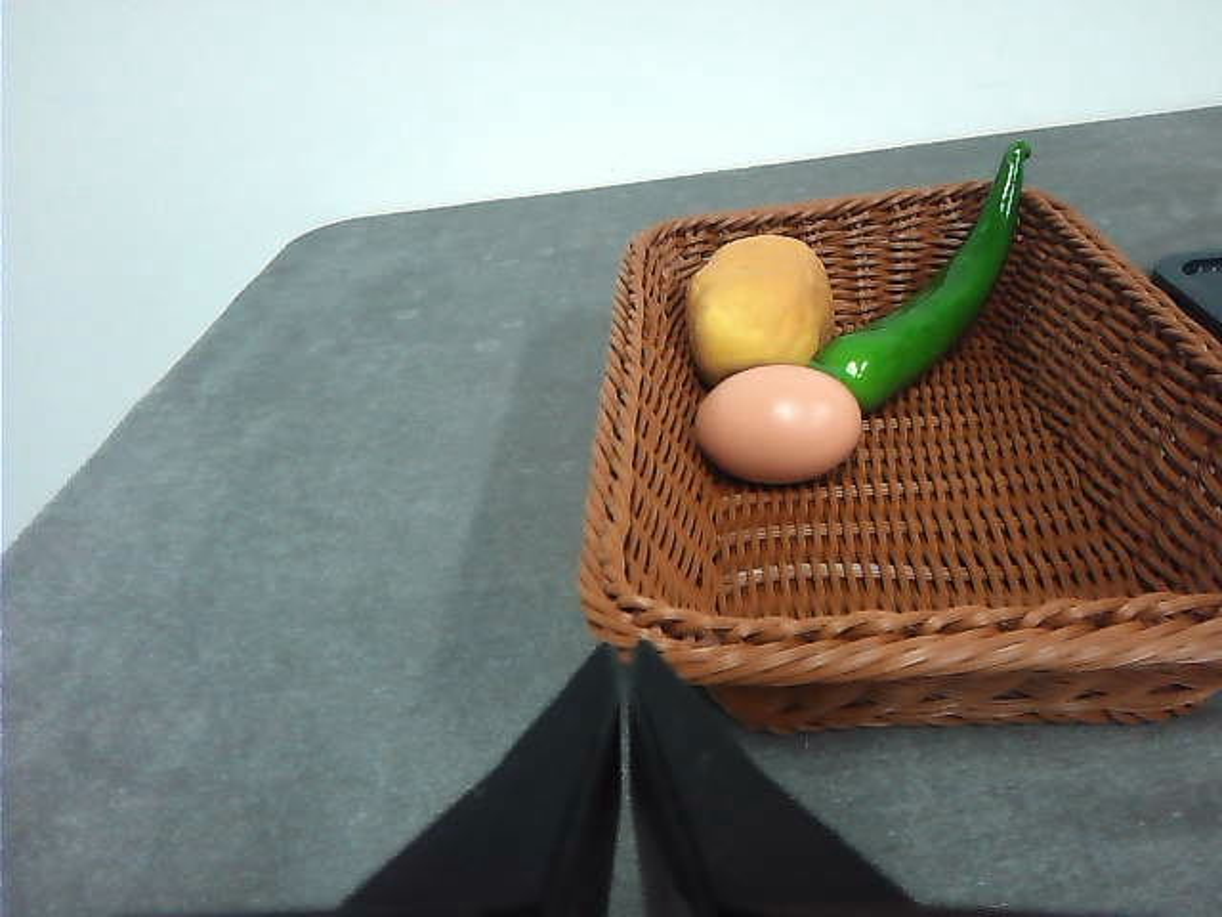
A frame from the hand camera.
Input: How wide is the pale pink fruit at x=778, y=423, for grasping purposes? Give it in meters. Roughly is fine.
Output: about 0.06m
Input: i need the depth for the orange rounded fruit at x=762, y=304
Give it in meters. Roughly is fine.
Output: about 0.34m
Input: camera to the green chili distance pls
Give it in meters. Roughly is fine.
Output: about 0.37m
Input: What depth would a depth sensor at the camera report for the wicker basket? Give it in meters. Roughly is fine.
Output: about 0.19m
